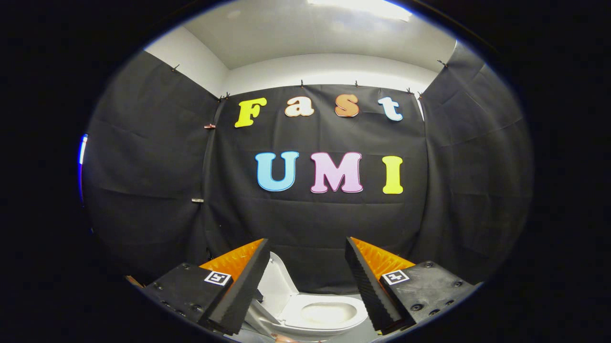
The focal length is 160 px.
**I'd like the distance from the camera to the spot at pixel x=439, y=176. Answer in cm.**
87.3 cm

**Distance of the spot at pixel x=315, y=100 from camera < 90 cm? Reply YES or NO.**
NO

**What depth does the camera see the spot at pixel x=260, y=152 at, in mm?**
1150 mm

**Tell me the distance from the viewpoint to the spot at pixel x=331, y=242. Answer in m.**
0.959 m

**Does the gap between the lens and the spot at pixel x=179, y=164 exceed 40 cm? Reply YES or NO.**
YES

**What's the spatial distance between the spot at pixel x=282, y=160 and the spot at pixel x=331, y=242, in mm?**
744 mm

